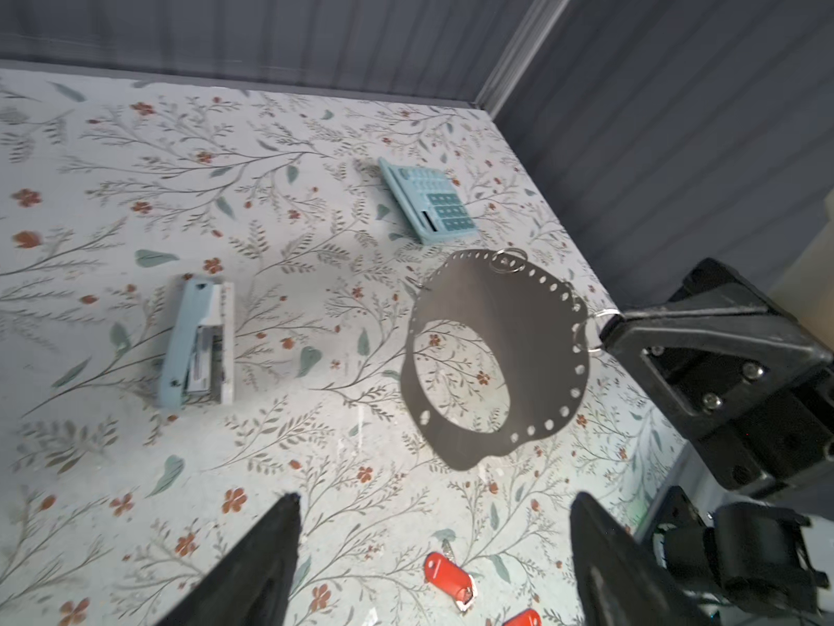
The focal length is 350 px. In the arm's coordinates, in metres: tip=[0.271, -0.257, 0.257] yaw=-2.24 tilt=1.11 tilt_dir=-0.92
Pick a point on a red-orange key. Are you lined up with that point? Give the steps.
Red-orange key: at (442, 572)
Going straight down, the gripper lands at: (293, 548)
Offset right in the image ≈ 0.133 m
Offset up in the image ≈ -0.017 m
Image right, in the arm's axes = (cos(yaw), sin(yaw)) = (cos(-2.24), sin(-2.24)) = (-0.620, -0.784)
Image up, in the arm's axes = (-sin(yaw), cos(yaw)) = (0.784, -0.620)
Move = offset right × image right + offset up × image up = 0.133 × (-0.620, -0.784) + (-0.017) × (0.784, -0.620) = (-0.096, -0.094) m
New position = tip + move = (0.271, -0.257) + (-0.096, -0.094) = (0.175, -0.351) m
Length of the move = √((-0.096)² + (-0.094)²) = 0.134 m
Lined up (within 0.02 m)? 0.134 ≥ 0.02, so no
